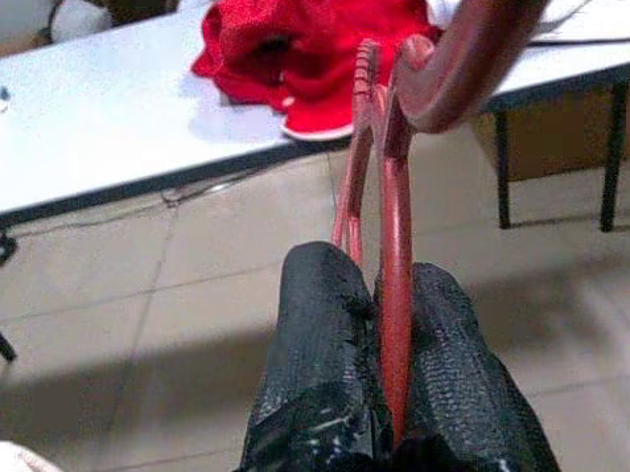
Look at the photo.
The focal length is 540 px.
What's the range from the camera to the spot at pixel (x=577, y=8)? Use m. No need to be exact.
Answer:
Somewhere near 0.45 metres.
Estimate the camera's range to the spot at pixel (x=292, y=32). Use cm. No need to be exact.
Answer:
Approximately 44 centimetres.
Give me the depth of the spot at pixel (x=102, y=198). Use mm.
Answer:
About 450 millimetres.
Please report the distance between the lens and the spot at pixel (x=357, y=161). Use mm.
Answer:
Around 131 millimetres.
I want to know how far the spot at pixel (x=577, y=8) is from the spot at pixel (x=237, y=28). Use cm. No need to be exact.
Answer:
approx 29 centimetres
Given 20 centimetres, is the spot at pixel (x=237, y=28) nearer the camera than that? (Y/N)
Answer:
N.
